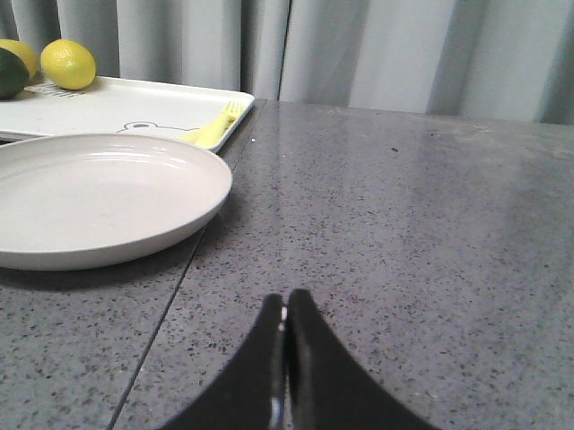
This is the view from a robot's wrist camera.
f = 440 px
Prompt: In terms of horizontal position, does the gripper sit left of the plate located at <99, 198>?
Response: no

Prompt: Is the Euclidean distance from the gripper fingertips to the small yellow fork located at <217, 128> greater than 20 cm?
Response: yes

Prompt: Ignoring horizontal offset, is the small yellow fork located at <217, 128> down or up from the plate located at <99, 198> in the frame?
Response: up

